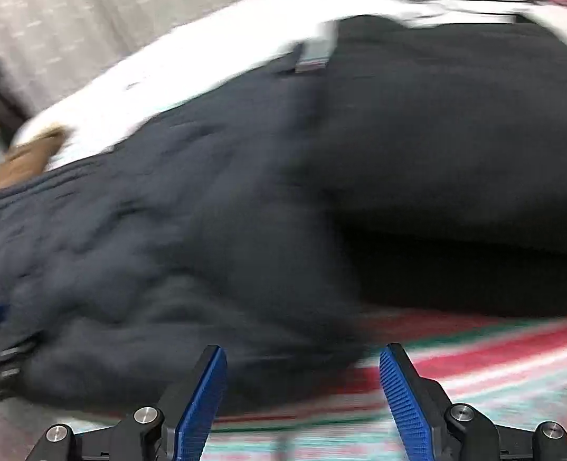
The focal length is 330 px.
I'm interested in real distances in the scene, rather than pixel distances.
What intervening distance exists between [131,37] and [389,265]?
101.58 inches

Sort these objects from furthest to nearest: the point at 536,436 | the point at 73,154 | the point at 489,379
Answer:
the point at 73,154, the point at 489,379, the point at 536,436

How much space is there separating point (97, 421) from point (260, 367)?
0.13 meters

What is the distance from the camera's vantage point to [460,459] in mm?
50

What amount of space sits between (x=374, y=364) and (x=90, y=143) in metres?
0.57

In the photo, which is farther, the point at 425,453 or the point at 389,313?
the point at 389,313

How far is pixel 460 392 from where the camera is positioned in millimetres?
112

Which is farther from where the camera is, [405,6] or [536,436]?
[405,6]

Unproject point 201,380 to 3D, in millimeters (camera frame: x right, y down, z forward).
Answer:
(-25, 44, 87)

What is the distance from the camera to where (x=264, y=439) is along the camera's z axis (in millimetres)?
128

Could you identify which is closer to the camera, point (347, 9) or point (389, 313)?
point (389, 313)

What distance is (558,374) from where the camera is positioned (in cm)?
9.7

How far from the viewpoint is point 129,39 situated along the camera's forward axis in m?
1.91

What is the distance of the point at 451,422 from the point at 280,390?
84mm

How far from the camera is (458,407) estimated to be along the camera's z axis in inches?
2.59

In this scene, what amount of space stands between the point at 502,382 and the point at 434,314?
4.8 cm

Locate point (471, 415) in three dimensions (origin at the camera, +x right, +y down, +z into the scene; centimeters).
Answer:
(4.8, 4.6, 6.2)

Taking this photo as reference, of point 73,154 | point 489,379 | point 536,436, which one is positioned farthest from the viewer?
point 73,154

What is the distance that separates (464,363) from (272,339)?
87 mm

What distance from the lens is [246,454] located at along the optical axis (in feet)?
0.41

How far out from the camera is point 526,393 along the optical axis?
9.9 cm

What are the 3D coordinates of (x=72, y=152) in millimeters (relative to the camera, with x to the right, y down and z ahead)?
(-410, -163, 518)

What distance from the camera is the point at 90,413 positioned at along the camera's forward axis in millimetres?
160
